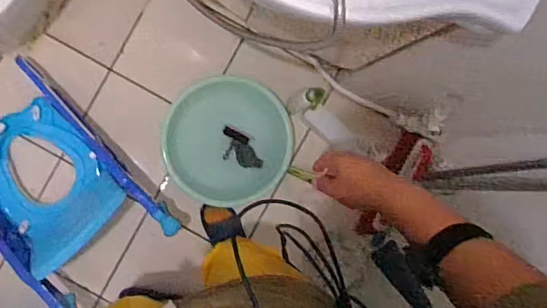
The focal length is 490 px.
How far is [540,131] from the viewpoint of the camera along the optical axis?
1.090 meters

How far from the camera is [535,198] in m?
1.125

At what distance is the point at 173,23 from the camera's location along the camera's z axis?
1.532 metres

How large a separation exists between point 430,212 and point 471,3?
1.110ft

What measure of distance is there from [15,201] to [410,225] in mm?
1236

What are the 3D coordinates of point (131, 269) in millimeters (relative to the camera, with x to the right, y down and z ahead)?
(-457, 368, 1493)

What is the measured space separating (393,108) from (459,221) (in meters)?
0.976

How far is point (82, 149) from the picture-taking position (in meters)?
1.383

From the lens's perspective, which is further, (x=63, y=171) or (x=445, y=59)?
(x=63, y=171)

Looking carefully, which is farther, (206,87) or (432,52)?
(206,87)

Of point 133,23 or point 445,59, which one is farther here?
point 133,23

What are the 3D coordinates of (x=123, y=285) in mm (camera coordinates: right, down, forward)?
(-481, 418, 1483)

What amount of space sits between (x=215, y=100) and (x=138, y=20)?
37.8cm

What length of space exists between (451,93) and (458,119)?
0.215ft

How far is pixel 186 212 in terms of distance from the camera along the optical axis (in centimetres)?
152.3

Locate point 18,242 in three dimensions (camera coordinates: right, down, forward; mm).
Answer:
(-740, 259, 1298)

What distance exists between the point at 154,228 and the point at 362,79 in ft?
2.572

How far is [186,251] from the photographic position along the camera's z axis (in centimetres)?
152.0

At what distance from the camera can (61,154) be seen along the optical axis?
146.4 cm

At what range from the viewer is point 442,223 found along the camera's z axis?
53.6 centimetres

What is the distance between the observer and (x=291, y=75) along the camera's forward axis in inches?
72.19
